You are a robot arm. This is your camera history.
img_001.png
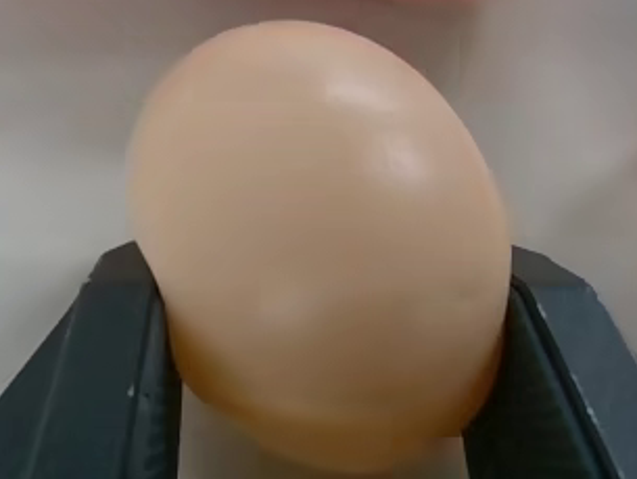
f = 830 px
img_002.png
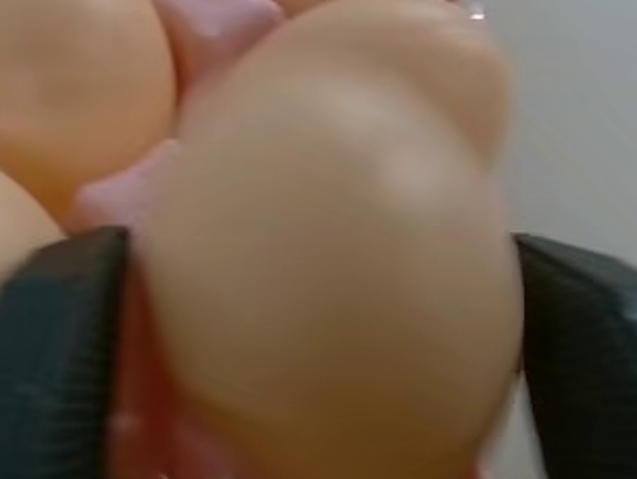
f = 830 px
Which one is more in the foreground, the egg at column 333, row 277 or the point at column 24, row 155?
The egg at column 333, row 277

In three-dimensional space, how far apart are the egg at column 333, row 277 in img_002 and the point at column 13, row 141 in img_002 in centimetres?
Roughly 6.0 centimetres

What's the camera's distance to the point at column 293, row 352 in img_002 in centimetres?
Roughly 7.7 centimetres

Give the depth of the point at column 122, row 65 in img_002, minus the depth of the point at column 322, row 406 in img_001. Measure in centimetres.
4.1 centimetres

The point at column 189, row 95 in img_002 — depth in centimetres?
Roughly 12.4 centimetres

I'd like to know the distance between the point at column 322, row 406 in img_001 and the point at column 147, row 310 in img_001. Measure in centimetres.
Roughly 1.8 centimetres

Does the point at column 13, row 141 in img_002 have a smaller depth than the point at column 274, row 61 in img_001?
No

